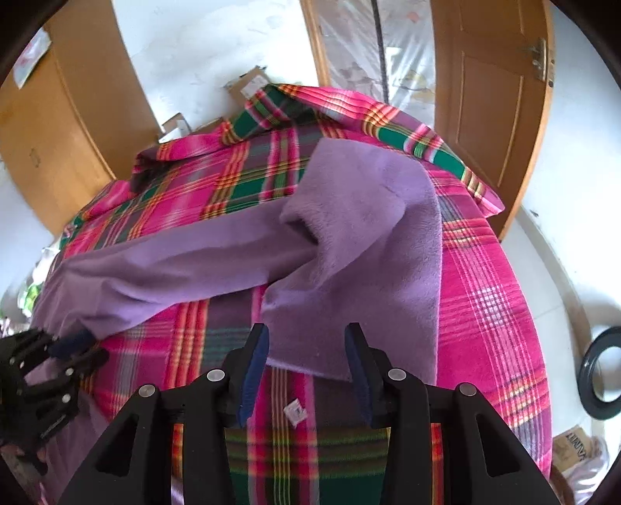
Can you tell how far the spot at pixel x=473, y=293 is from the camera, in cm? 13.3 centimetres.
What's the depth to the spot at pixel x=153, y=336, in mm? 159 millimetres.
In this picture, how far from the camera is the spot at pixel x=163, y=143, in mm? 329 millimetres.
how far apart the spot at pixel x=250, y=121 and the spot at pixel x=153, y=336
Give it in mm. 317 millimetres.
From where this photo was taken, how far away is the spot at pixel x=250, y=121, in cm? 30.8 centimetres.
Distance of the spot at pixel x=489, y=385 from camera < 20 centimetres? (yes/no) Yes.
